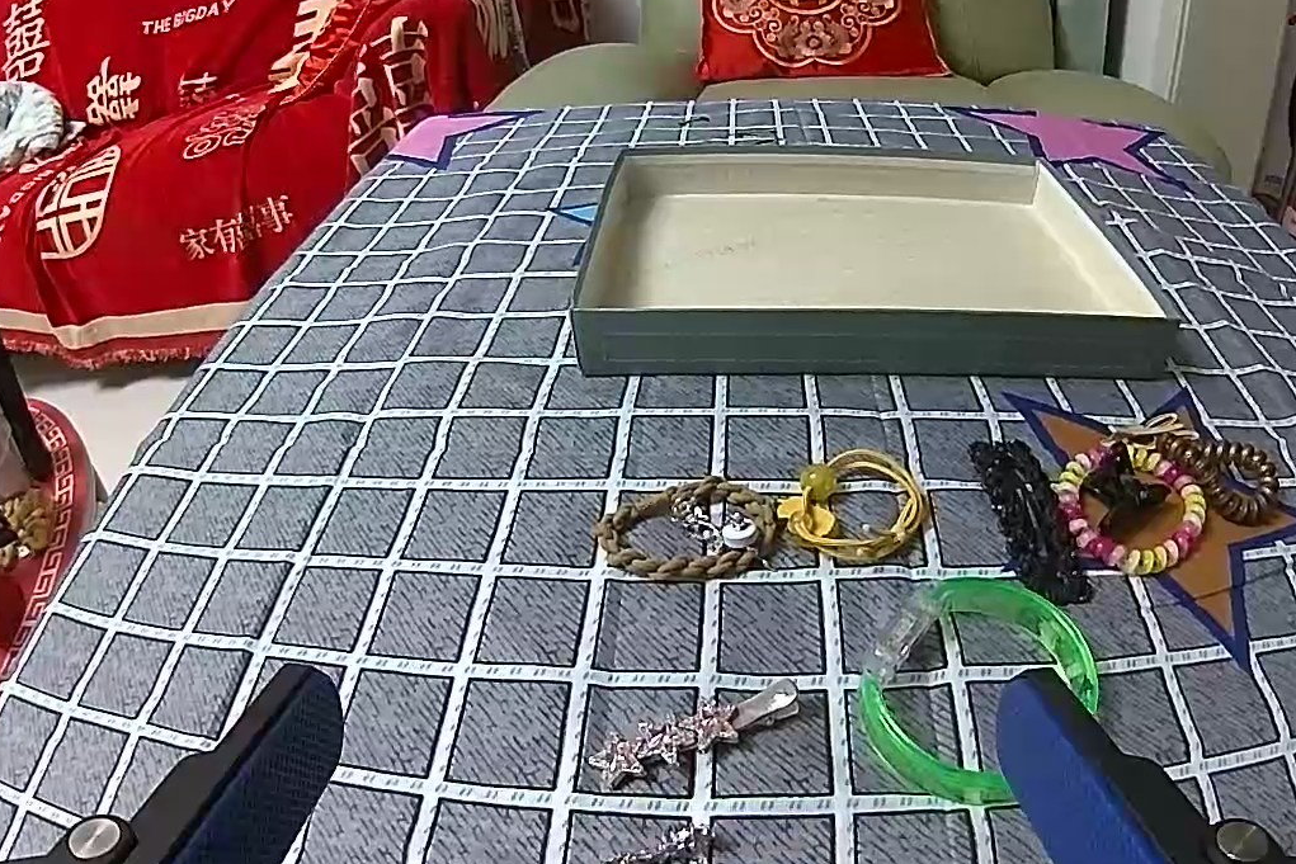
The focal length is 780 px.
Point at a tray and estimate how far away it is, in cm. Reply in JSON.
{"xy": [730, 256], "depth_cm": 43.0}
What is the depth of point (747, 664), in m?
0.237
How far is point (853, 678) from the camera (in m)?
0.231
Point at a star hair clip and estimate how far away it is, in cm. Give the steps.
Position in the image: (716, 721)
Endpoints: (595, 770), (797, 691)
Size in pixels = sqrt((797 - 595)^2 + (770 - 691)^2) = 217 px
Real size: about 6.3 cm
Depth = focal length * real size / size in pixels = 780 * 6.3 / 217 = 22.6 cm
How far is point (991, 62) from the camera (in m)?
1.188
